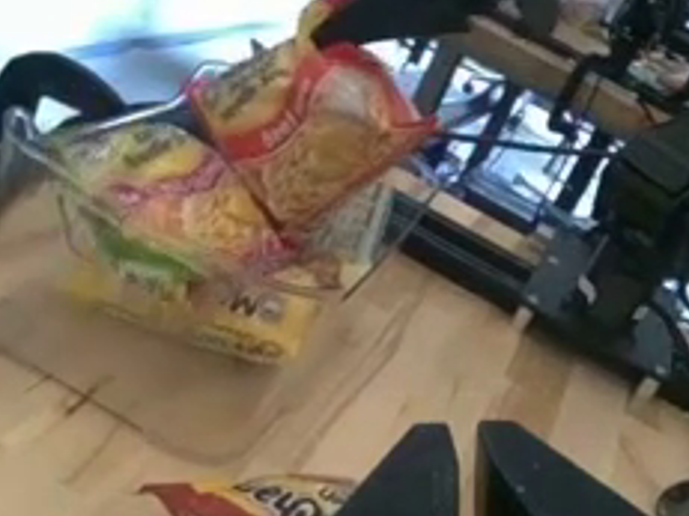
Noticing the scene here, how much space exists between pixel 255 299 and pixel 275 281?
0.049 ft

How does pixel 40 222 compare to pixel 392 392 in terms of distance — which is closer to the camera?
pixel 40 222

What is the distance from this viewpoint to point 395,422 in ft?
1.795

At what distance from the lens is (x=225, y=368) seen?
43.9 cm

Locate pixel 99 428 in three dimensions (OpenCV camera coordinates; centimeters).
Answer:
(-11.1, 7.8, 44.1)

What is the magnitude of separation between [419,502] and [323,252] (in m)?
0.461

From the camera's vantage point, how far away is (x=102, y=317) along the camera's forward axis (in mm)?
443

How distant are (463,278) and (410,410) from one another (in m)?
0.215

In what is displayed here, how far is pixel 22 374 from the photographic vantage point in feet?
1.491

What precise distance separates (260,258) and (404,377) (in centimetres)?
17.7

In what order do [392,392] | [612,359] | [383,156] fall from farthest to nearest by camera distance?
[612,359] → [392,392] → [383,156]

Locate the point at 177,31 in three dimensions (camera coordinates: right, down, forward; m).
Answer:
(-0.710, -0.964, 4.205)

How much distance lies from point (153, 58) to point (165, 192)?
11.402 feet

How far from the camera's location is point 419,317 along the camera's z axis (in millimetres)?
679

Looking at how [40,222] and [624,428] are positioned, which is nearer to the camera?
[40,222]

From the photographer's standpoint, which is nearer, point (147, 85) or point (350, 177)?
point (350, 177)

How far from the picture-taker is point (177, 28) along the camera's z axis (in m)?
4.246

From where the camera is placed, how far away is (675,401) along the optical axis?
72.4 centimetres

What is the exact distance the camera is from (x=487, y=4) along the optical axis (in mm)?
498

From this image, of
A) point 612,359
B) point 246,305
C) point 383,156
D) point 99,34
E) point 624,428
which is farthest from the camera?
point 99,34

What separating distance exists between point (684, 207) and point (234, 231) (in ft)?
1.240

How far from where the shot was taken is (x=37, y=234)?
43.8cm

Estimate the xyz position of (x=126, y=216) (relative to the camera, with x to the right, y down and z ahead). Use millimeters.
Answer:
(-91, -17, 411)
